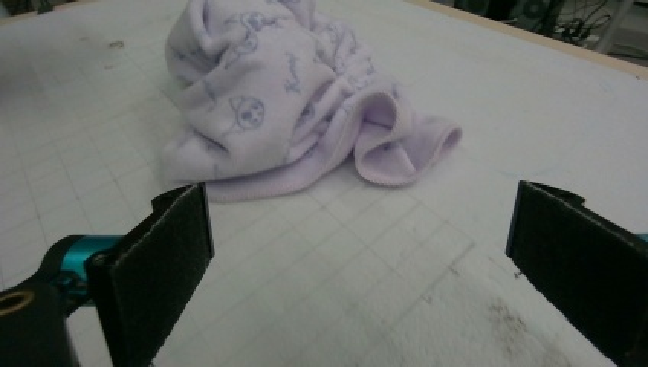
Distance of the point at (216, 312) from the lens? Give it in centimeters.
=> Approx. 16.4 centimeters
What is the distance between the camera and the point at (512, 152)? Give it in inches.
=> Approx. 9.4 inches
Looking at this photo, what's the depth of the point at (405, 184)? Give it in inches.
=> Approx. 8.6 inches
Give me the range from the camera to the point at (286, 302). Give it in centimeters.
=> Approx. 16.7 centimeters
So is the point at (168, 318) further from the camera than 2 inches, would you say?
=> Yep
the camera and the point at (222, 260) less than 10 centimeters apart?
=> Nope
